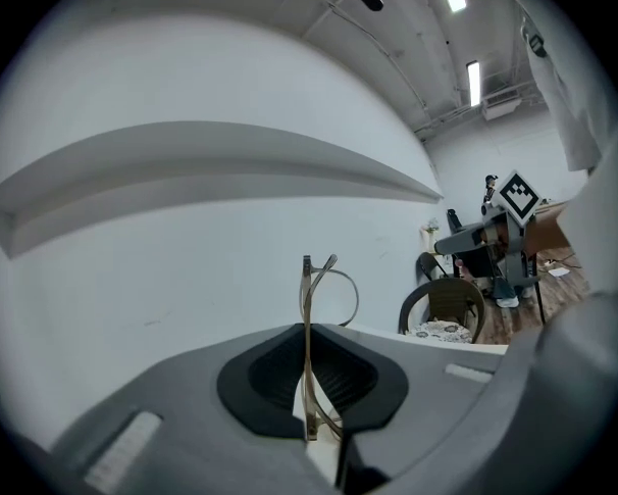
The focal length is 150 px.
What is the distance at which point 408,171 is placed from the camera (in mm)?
1174

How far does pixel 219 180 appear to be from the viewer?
1.463 feet

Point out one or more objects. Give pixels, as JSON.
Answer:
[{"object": "glasses", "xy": [307, 305]}]

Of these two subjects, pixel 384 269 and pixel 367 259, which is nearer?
pixel 367 259

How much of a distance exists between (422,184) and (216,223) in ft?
6.859

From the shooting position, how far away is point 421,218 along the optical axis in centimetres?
170.5

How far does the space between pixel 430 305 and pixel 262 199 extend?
1310mm

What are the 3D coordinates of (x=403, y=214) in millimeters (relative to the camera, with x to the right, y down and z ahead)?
(883, -307, 1295)

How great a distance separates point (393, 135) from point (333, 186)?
1.163 m

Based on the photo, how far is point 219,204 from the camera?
43.7 centimetres

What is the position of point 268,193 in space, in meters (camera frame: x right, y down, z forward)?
(-0.150, -0.203, 0.546)

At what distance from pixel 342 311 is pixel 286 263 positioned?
342 millimetres

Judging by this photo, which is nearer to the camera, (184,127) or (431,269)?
(184,127)

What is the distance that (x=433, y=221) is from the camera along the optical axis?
1.444m

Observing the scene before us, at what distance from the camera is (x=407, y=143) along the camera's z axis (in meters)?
1.606

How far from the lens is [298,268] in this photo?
0.557 metres

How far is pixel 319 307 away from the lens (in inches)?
22.81

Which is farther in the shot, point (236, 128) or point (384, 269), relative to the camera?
point (384, 269)
